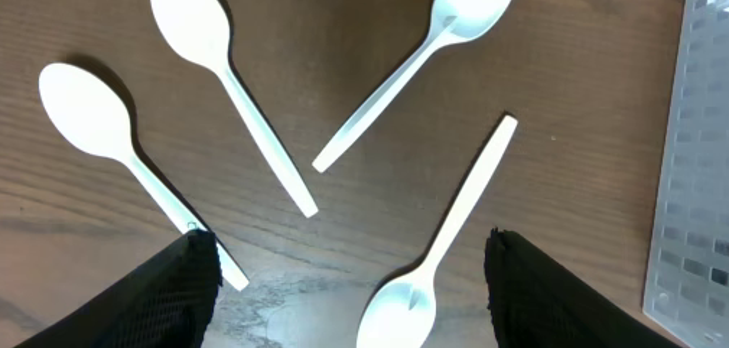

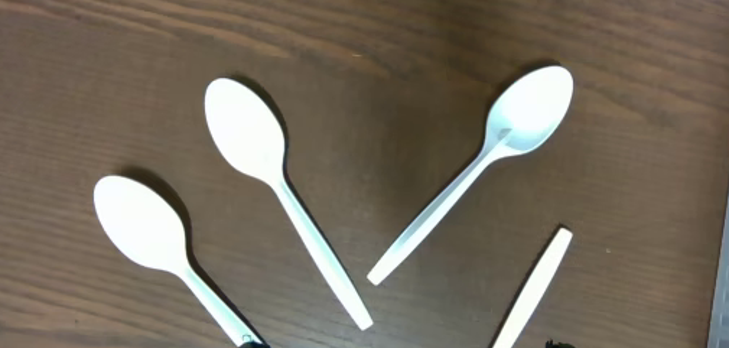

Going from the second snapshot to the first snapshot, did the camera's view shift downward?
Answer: Yes
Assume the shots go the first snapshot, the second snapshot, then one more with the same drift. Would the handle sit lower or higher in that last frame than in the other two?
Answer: Lower
